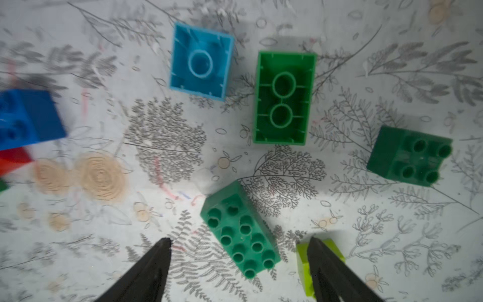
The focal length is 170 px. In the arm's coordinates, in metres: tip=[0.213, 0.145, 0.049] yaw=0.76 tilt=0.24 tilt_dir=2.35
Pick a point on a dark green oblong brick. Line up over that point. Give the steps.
Dark green oblong brick: pixel (239, 230)
Spot straight below the gripper: (240, 219)
Error right in the picture ≈ -0.001 m
Error up in the picture ≈ -0.006 m
Picture right, in the arm's axes = (cos(yaw), sin(yaw)) = (cos(0.76), sin(0.76)) = (0.725, 0.689)
Picture up, in the arm's axes = (-sin(yaw), cos(yaw)) = (-0.689, 0.725)
Move = error right * picture right + error up * picture up = -0.001 * (0.725, 0.689) + (-0.006) * (-0.689, 0.725) = (0.003, -0.005) m
Goal = tip + move = (0.213, 0.145) + (0.003, -0.005) = (0.216, 0.140) m
Length of the move = sqrt(0.003^2 + (-0.005)^2) = 0.006 m
Lined up to begin with (within 0.02 m)? 0.006 < 0.02, so yes
